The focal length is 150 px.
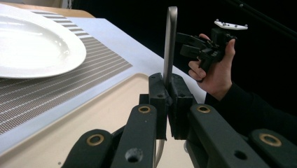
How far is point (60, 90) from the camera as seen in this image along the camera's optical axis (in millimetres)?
246

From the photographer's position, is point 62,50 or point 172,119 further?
point 62,50

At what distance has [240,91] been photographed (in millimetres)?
395

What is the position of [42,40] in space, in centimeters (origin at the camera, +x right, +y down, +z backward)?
(-21.5, -8.9, -30.6)

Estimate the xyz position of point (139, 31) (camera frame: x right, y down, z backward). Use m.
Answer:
(-0.069, -0.418, -1.199)

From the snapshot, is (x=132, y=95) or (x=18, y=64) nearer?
(x=18, y=64)

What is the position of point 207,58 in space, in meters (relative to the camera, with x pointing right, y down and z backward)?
(0.129, -0.056, -0.331)

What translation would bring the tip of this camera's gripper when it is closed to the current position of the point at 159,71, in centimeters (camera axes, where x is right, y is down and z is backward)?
(2.5, -4.1, -37.5)

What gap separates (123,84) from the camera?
0.329 meters

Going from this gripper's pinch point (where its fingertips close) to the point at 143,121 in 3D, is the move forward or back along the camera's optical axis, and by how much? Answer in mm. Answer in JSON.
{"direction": "back", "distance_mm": 46}

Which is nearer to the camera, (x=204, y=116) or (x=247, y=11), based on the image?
(x=204, y=116)

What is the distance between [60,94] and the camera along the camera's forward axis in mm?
240

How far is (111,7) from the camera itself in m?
1.245

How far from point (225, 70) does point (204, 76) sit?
0.168 feet

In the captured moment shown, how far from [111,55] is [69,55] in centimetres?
14.6

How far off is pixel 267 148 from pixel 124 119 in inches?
8.97

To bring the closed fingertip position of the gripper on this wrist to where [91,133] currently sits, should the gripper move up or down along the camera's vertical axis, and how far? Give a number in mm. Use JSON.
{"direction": "down", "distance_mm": 18}

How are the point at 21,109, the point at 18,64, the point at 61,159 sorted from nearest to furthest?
1. the point at 61,159
2. the point at 21,109
3. the point at 18,64

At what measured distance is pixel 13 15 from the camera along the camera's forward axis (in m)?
0.288

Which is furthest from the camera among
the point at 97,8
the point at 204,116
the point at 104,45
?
the point at 97,8

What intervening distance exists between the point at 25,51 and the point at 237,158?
33.6 cm

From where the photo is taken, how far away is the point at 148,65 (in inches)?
19.00

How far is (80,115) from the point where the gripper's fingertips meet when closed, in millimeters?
164

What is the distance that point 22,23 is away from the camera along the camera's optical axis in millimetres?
296

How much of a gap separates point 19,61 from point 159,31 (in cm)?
101.4

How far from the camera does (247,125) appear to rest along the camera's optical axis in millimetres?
385

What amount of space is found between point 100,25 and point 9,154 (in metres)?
0.489
